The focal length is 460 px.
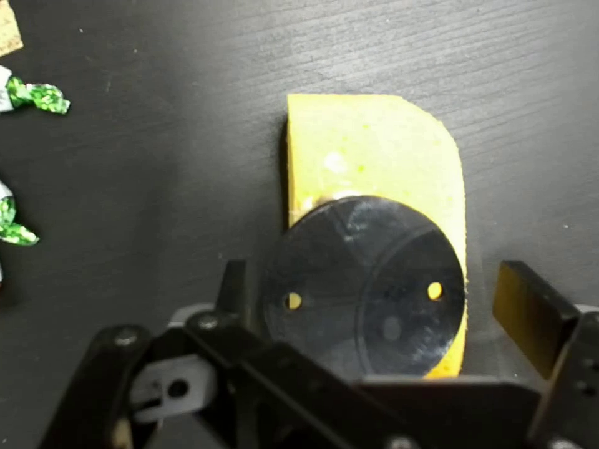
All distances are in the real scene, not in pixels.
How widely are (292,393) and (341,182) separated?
0.119m

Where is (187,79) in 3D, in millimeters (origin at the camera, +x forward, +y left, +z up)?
(229, 57, 73)

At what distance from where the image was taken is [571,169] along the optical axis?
247 mm

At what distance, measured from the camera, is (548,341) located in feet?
0.429

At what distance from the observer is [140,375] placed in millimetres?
97

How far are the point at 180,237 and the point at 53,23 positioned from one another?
0.402 feet

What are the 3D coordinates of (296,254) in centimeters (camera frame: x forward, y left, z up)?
(15.7, 0.1, -1.0)

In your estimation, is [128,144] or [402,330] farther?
[128,144]

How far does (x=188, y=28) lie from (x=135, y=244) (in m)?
0.112

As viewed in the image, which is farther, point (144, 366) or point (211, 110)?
point (211, 110)

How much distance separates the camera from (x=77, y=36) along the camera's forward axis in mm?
224

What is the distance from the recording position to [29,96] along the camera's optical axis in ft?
0.707

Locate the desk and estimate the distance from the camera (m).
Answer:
(151,187), 0.231 m

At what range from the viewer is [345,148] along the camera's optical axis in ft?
0.624

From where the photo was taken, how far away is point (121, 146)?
0.229 m

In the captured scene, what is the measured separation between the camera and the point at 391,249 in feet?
0.524

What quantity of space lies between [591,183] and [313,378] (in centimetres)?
22.7

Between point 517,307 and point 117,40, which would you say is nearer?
point 517,307
